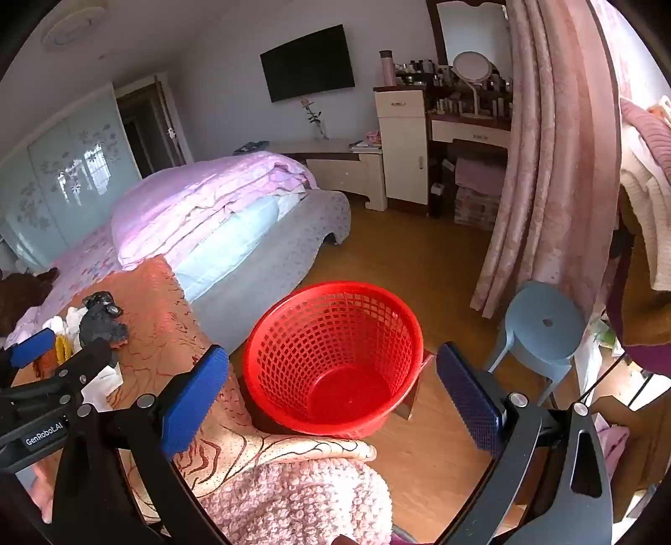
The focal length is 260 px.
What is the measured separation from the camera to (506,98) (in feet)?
2.96

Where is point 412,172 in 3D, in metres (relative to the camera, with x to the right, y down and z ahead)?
(0.454, -0.595, 1.343)

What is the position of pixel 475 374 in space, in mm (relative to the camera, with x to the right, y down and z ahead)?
(50, 35, 77)

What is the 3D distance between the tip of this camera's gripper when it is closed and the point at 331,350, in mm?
304

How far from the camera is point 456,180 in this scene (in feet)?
4.16

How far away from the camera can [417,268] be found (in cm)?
115.6

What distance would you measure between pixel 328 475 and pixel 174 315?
28.0cm

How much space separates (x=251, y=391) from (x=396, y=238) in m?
1.24

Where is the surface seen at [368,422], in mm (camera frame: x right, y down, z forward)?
(32, 132, 205)

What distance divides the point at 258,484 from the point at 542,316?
72.2cm

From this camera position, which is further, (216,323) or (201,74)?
(201,74)

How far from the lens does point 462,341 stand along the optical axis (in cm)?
81.2

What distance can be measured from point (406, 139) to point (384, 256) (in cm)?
66.1

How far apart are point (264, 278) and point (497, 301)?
2.851ft

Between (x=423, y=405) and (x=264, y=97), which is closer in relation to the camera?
(x=423, y=405)

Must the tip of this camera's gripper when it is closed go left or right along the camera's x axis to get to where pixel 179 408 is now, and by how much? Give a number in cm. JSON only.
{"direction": "left", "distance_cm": 4.8}

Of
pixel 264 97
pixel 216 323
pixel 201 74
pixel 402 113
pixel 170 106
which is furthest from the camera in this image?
pixel 170 106

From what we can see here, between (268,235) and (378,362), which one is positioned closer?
(378,362)

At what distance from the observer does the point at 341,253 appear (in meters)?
1.33

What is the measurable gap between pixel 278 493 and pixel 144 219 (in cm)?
94.0

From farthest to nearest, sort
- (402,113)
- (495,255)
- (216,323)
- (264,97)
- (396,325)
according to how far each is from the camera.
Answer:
(264,97), (402,113), (216,323), (495,255), (396,325)

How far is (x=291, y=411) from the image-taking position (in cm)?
31.0

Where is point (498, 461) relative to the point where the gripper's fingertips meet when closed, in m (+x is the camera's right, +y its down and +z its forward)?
(0.038, 0.007, -0.090)

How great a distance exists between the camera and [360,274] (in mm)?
1194

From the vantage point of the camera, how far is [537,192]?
1.518ft

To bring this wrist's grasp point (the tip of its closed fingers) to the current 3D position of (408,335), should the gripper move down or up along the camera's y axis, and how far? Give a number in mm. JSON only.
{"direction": "down", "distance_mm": 32}

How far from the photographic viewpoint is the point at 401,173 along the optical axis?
1.40 meters
